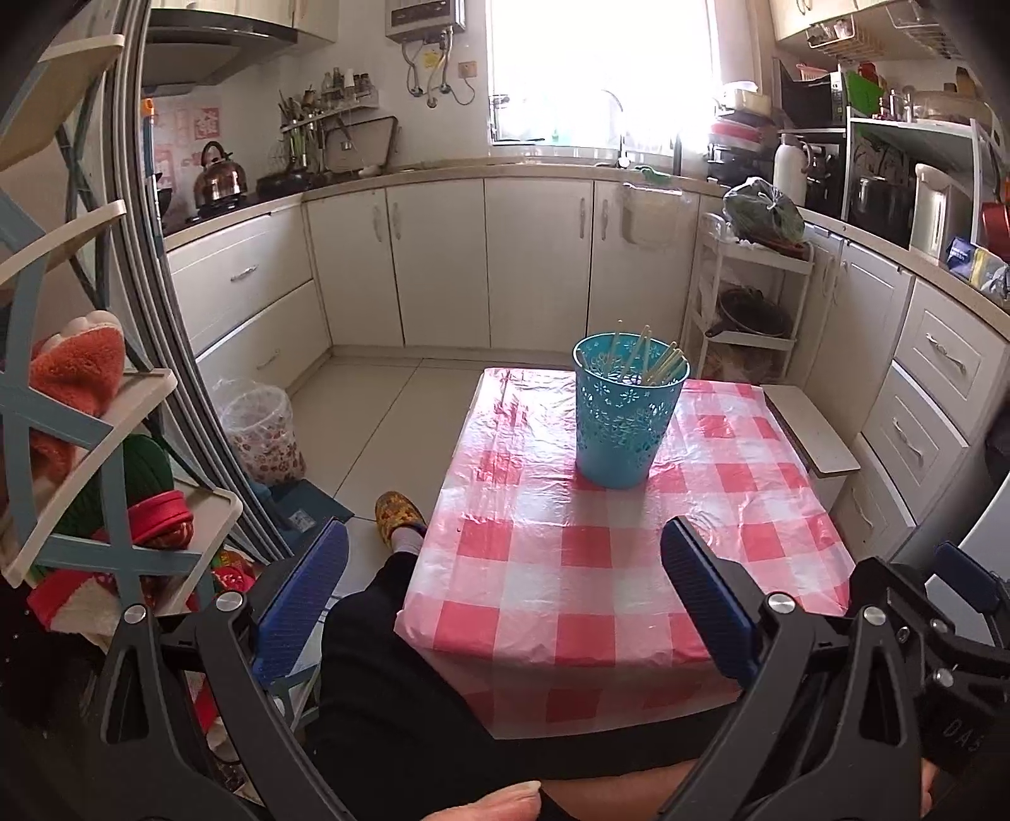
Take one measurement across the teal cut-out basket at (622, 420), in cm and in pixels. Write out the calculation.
Physical size ≈ 11.1 cm
Edge pixels: (576, 412), (674, 409)
Size in pixels = √((674 − 576)² + (412 − 409)²) = 98 px
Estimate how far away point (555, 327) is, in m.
1.437
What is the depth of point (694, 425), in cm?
56.1
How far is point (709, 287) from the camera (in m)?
1.083
